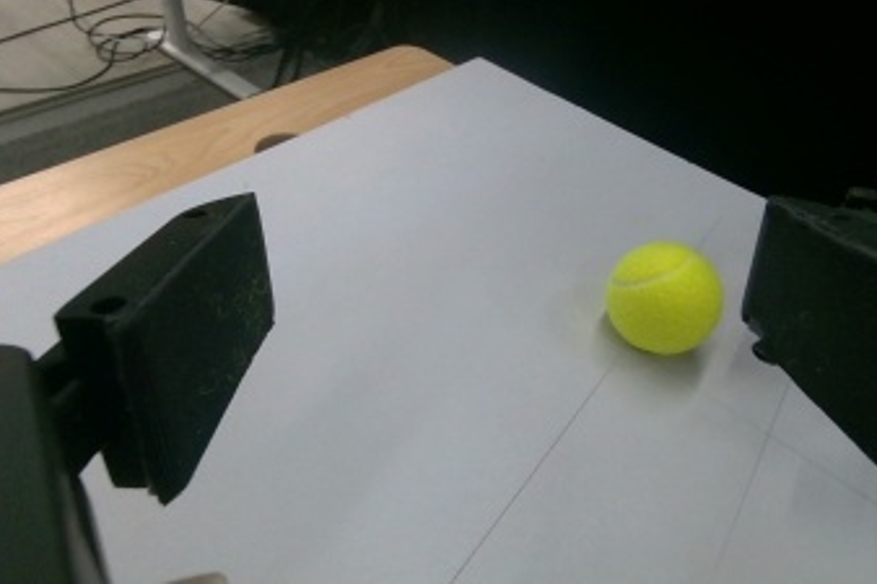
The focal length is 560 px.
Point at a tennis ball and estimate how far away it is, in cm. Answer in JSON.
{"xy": [665, 294], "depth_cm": 31.0}
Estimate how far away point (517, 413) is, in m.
0.303
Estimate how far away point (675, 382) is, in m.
0.338
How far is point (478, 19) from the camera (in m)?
1.417
